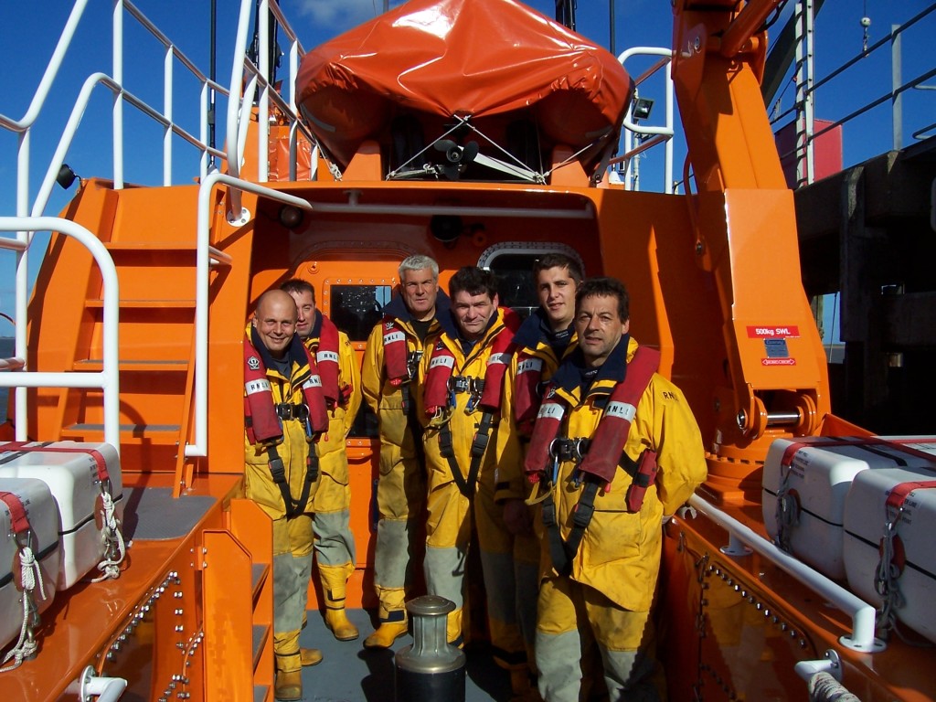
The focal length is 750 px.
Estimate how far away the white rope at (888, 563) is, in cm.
164.0
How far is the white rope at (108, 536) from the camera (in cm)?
186.1
